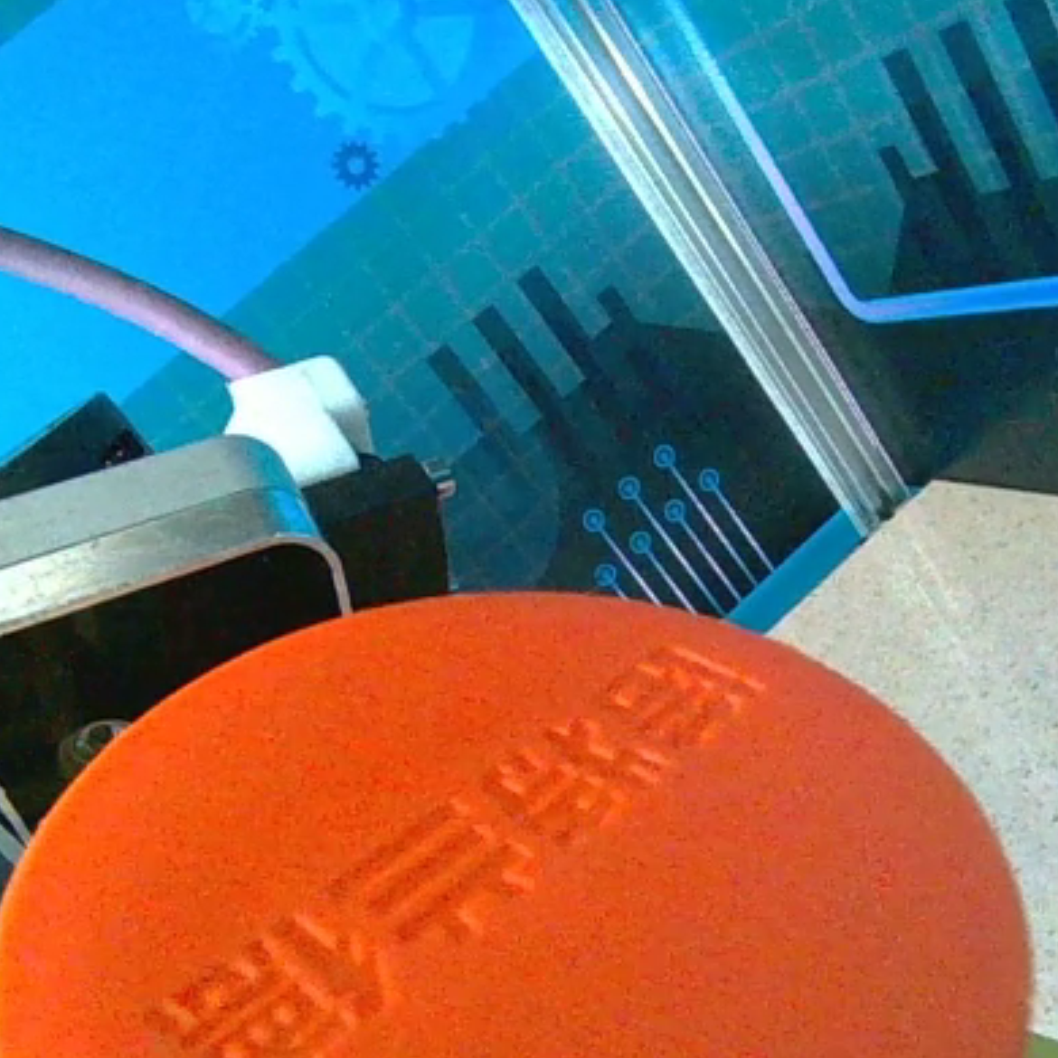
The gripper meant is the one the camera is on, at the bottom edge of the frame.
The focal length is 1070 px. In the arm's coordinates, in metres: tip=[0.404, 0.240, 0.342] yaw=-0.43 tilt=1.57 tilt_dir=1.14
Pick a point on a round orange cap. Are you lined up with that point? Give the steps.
Round orange cap: pixel (497, 939)
Where the gripper would land if it went straight down: (543, 1045)
Error right in the picture ~ 0.015 m (measured parallel to the ground, though from here the point appears left of the landing spot)
Error up in the picture ~ -0.022 m (measured parallel to the ground, though from here the point appears above the landing spot)
Picture right, in the arm's axes = (cos(yaw), sin(yaw)) = (cos(-0.43), sin(-0.43)) = (0.909, -0.417)
Picture up, in the arm's axes = (-sin(yaw), cos(yaw)) = (0.417, 0.909)
Move = error right * picture right + error up * picture up = 0.015 * (0.909, -0.417) + (-0.022) * (0.417, 0.909) = (0.004, -0.026) m
Goal = tip + move = (0.404, 0.240) + (0.004, -0.026) = (0.408, 0.214) m
Length of the move = sqrt(0.004**2 + (-0.026)**2) = 0.026 m
Lined up (within 0.02 m)? 0.026 >= 0.02, so no
